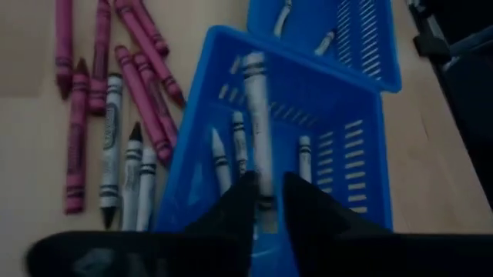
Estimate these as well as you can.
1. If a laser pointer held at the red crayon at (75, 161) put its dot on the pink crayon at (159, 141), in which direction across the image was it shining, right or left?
Right.
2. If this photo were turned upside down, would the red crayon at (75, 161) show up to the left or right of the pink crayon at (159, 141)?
Right.
